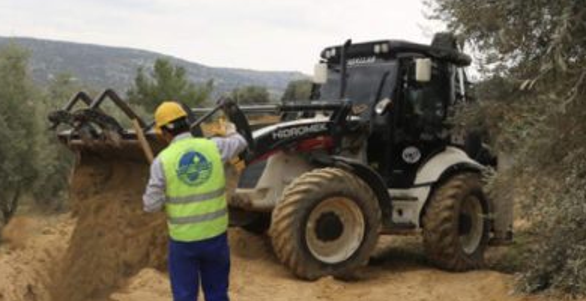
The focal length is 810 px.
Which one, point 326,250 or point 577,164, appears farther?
point 326,250

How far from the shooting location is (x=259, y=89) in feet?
139

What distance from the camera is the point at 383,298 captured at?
28.7ft

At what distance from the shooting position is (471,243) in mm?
11201

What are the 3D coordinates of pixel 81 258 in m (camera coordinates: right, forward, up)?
(-2.37, 8.86, -1.20)

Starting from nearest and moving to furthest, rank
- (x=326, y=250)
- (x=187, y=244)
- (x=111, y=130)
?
1. (x=187, y=244)
2. (x=111, y=130)
3. (x=326, y=250)

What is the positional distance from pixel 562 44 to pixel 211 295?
2.89 m

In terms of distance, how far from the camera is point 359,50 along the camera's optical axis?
1079cm

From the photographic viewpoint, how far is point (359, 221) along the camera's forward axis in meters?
9.65

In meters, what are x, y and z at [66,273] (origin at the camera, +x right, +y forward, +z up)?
(-2.56, 8.92, -1.39)

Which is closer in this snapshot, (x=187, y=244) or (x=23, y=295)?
(x=187, y=244)

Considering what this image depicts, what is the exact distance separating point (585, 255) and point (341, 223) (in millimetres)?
3673

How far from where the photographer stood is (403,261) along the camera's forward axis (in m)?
11.7

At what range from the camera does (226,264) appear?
5.89 m

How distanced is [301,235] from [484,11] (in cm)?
399

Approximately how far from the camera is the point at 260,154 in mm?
9714

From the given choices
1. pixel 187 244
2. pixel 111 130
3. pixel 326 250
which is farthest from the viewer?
pixel 326 250

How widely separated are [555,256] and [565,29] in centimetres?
380

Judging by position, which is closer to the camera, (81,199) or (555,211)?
(555,211)

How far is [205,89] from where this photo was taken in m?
38.5

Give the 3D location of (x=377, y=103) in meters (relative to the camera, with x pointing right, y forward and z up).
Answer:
(1.07, 10.54, 0.60)

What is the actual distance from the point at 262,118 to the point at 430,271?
323cm

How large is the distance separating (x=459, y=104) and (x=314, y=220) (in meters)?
2.77
